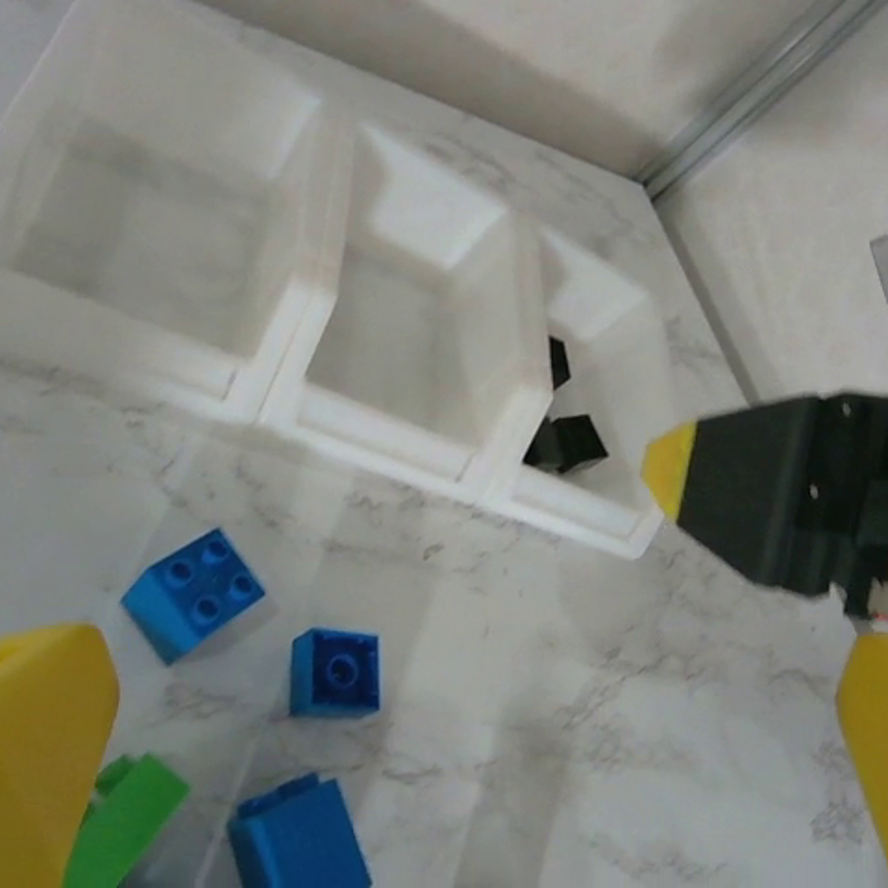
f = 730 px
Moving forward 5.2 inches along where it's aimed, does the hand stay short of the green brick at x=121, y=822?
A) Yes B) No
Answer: B) No
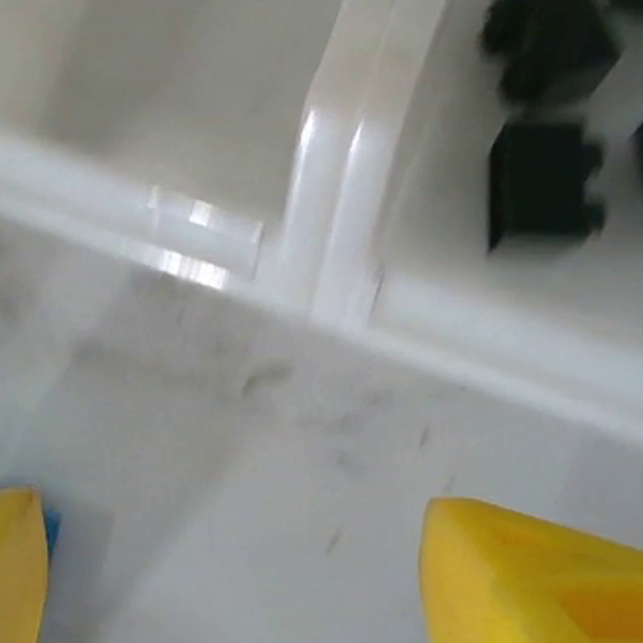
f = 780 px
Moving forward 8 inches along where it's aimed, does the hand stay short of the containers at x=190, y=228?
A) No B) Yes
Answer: A) No
